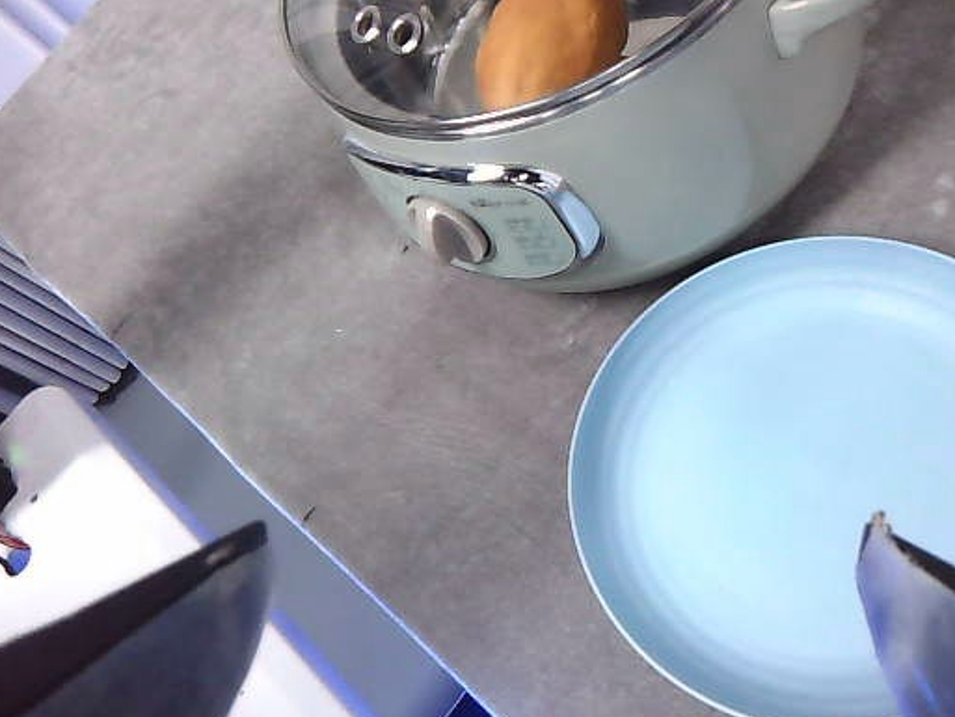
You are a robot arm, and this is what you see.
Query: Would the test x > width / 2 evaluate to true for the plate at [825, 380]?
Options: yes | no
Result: yes
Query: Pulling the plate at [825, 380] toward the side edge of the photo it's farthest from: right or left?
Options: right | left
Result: left
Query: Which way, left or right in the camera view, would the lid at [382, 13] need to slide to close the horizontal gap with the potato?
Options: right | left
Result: right
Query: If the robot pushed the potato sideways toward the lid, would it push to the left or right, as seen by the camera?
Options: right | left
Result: left
